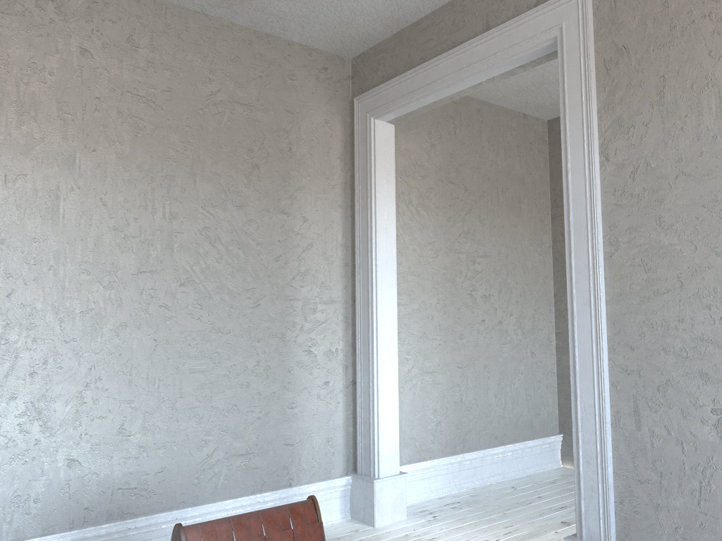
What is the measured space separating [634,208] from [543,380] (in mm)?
3244

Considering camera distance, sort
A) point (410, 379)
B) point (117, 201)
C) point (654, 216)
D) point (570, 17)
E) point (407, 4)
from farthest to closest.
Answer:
point (410, 379) → point (407, 4) → point (117, 201) → point (570, 17) → point (654, 216)

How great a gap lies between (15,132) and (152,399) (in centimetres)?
160

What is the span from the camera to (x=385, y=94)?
4255 millimetres

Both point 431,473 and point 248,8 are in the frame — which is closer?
point 248,8

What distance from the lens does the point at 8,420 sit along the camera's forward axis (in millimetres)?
3114

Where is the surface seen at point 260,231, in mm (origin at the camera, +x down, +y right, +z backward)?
(-255, -830, -4068)

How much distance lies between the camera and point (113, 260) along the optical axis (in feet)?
11.4

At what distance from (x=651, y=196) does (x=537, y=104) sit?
10.3ft

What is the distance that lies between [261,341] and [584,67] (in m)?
2.48

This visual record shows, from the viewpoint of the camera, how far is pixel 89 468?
333 cm

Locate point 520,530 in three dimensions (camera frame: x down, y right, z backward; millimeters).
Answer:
(1668, 850, -3998)

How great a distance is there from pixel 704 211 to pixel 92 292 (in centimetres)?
305

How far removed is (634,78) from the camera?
9.33ft

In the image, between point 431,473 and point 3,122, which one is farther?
point 431,473

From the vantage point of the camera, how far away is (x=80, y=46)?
11.4ft

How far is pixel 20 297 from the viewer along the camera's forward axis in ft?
10.5

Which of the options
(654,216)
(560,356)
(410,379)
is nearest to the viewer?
(654,216)

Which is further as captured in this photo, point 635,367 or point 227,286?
point 227,286

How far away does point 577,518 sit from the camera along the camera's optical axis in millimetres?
2953

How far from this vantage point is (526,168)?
5849 mm

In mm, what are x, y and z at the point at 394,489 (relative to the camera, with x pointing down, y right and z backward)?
(1477, 44, -4213)

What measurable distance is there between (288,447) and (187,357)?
3.00 ft
